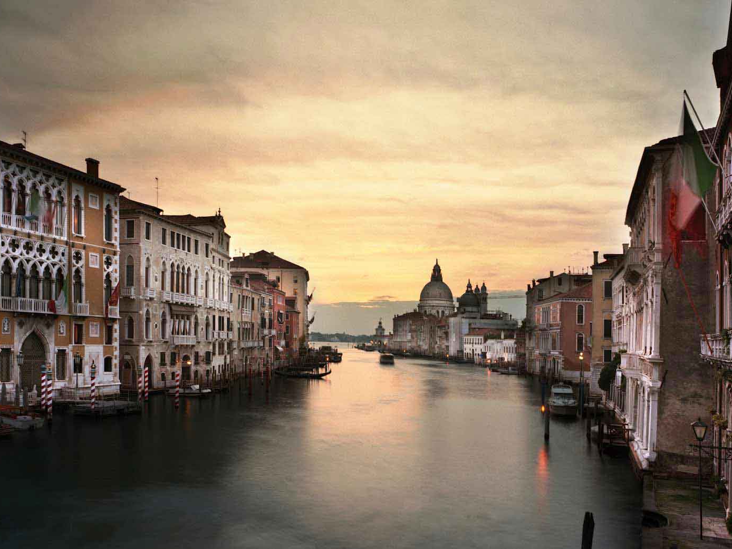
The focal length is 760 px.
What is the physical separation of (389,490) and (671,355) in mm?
8297

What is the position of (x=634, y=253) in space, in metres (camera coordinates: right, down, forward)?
(8.42, -0.67, 24.59)

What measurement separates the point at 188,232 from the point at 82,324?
12.8m

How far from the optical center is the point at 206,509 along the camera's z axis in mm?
18321

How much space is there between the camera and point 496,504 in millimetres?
20221

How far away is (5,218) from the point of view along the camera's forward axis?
31903 mm

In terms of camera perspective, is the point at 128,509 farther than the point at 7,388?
No

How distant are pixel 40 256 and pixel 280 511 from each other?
2130 centimetres

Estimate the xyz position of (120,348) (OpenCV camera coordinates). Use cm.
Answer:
(-1409, 424, 4278)

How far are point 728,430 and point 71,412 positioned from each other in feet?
92.5

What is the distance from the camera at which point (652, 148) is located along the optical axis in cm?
2073

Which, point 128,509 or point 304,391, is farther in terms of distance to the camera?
point 304,391

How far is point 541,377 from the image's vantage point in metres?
61.7

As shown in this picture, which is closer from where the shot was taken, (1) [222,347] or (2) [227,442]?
(2) [227,442]

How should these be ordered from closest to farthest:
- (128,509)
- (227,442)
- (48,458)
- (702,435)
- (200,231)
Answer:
(702,435), (128,509), (48,458), (227,442), (200,231)

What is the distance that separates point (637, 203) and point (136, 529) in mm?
20410

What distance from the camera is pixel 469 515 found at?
19.0m

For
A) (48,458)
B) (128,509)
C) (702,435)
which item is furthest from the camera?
(48,458)

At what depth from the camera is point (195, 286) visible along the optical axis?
49.8 m

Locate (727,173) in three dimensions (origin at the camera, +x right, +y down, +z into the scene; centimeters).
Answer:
(715, -200, 1562)

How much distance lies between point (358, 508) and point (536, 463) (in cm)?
951

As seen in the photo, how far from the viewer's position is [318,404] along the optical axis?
46127mm

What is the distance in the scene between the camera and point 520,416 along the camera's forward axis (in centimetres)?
4196
